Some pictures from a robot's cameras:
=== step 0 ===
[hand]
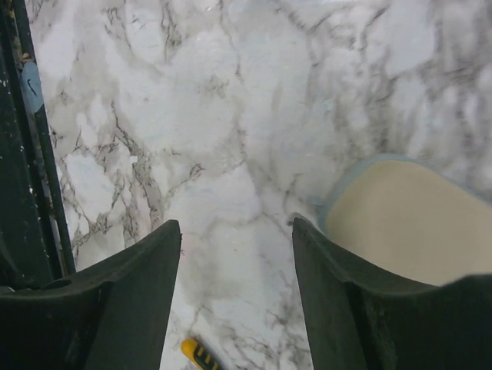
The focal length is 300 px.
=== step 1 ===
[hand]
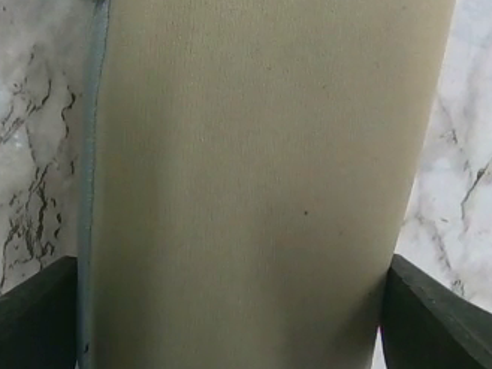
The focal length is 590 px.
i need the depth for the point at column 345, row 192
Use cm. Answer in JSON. {"estimate_cm": 12.5}
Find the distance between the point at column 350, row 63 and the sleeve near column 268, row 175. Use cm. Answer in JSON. {"estimate_cm": 2.8}
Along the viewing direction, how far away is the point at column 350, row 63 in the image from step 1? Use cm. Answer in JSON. {"estimate_cm": 11.7}
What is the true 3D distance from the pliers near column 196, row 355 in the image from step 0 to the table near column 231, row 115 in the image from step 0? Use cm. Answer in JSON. {"estimate_cm": 19.7}
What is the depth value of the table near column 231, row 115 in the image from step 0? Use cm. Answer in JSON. {"estimate_cm": 20.7}
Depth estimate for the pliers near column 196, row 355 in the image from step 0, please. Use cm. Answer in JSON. {"estimate_cm": 25.1}
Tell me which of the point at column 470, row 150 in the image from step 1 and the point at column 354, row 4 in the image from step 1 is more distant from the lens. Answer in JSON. {"estimate": "point at column 470, row 150 in the image from step 1"}
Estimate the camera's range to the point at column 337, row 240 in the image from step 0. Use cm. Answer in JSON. {"estimate_cm": 20.9}
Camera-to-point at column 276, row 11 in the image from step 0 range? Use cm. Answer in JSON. {"estimate_cm": 18.5}
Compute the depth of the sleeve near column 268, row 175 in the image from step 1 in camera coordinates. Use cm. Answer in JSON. {"estimate_cm": 12.0}
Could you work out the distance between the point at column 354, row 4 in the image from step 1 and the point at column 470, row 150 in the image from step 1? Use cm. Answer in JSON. {"estimate_cm": 8.3}
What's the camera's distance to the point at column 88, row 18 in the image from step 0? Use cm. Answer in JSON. {"estimate_cm": 20.9}
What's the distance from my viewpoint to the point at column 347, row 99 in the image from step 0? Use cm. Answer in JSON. {"estimate_cm": 19.0}
